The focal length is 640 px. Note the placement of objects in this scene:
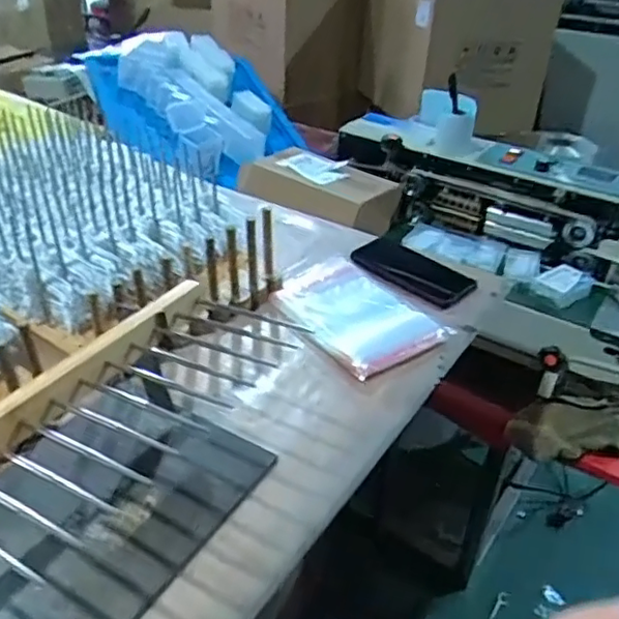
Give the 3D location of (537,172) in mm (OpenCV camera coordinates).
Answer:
(399, -240, 1124)

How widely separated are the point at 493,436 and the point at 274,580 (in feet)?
2.186

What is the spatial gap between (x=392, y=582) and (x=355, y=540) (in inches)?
4.36

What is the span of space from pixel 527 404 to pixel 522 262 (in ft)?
0.814

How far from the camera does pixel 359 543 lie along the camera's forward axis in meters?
1.322

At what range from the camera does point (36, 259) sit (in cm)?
71.5

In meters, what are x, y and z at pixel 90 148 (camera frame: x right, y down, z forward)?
(-0.316, -0.232, 0.928)

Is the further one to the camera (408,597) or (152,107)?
(152,107)

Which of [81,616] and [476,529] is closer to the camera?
[81,616]

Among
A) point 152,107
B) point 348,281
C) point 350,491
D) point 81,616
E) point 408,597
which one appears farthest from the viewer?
point 152,107

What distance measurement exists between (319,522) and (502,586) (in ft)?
3.086

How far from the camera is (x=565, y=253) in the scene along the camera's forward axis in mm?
1086

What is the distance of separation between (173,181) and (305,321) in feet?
0.907

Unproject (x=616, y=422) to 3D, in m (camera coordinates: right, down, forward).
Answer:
(0.466, 0.172, 0.976)

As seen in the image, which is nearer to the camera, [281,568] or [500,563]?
[281,568]

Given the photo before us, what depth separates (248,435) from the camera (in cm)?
64.0

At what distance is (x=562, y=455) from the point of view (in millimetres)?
956

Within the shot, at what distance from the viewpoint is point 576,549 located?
1395 mm

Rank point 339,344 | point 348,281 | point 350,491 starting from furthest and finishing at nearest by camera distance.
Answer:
1. point 348,281
2. point 339,344
3. point 350,491

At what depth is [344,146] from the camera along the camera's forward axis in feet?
4.067

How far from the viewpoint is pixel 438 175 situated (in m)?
1.155

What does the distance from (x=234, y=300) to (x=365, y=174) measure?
0.489 meters

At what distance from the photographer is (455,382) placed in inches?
40.20
